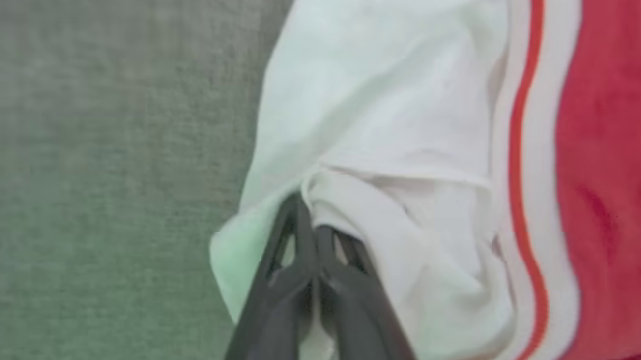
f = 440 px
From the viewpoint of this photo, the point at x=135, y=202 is 0.11 metres away.
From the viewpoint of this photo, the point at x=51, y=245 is 0.11 metres away.
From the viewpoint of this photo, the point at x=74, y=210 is 0.11 metres away.
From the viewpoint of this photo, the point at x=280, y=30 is 0.11 metres away.
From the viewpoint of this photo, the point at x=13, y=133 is 0.10 metres away.
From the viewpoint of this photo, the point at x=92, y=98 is 0.10 metres away.
